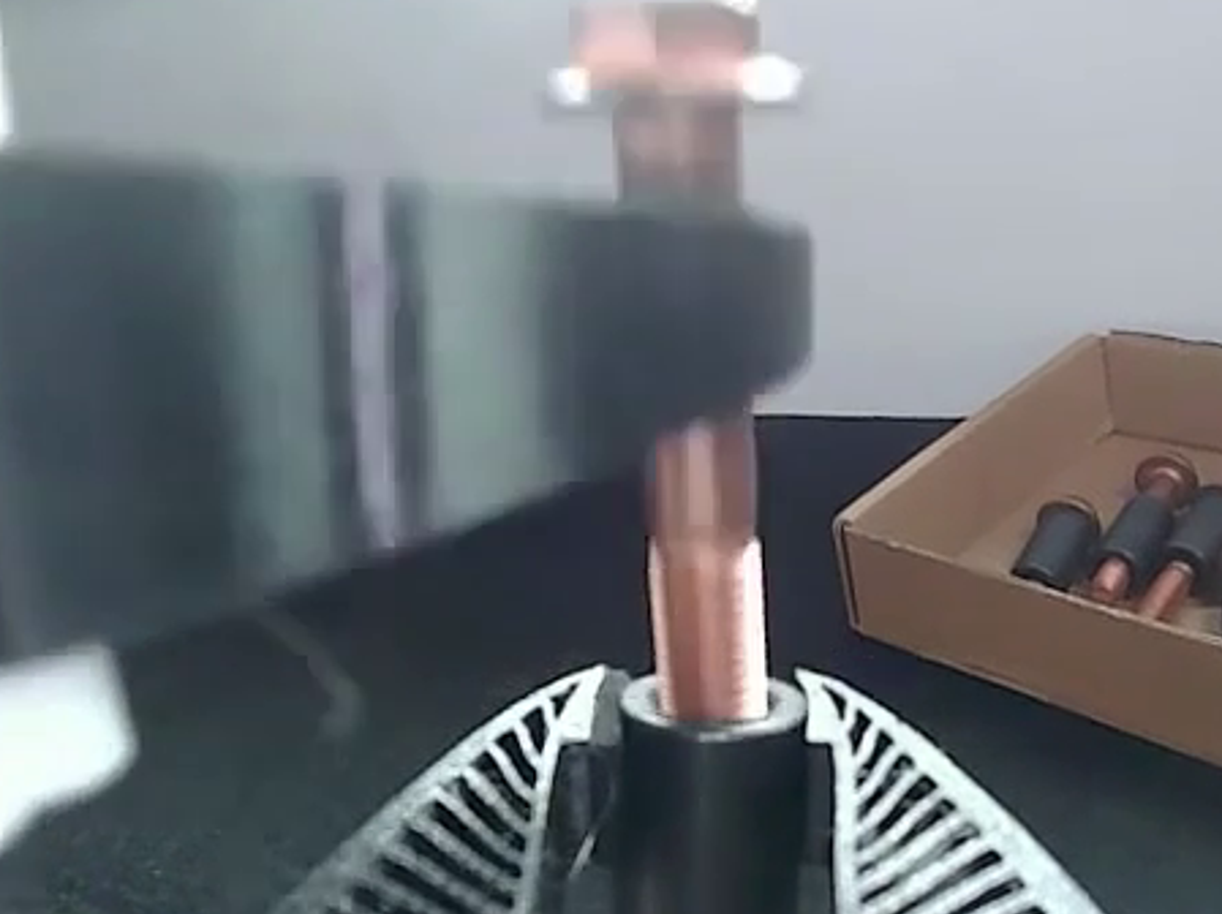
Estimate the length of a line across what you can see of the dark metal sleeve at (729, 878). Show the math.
Physical size ≈ 1.9 cm
Edge pixels: (615, 872), (797, 883)
Size in pixels = √((797 - 615)² + (883 - 872)²) = 182 px
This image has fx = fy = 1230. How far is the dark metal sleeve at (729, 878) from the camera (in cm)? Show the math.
Depth = focal length · physical size / size in pixels = 1230 · 1.9 / 182 = 12.8 cm
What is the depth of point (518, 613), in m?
0.462
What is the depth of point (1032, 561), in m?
0.366
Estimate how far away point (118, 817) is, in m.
0.401
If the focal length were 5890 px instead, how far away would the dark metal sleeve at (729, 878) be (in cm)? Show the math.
Depth = focal length · physical size / size in pixels = 5890 · 1.9 / 182 = 61.5 cm
